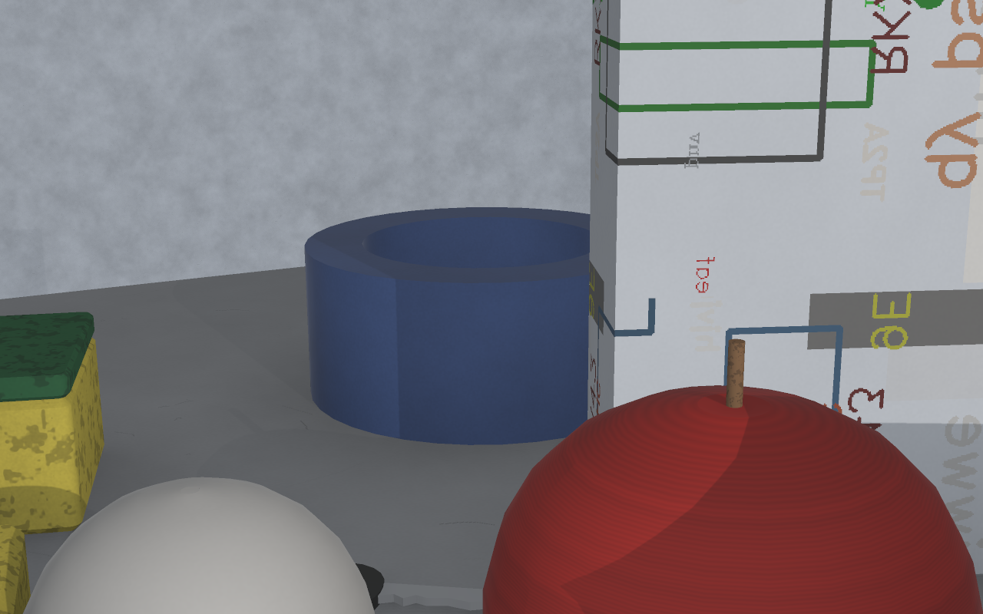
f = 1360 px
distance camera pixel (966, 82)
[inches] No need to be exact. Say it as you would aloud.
Eleven inches.
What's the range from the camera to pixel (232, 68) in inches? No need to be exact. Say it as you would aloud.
One hundred ten inches.
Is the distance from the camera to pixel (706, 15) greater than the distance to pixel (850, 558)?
Yes.
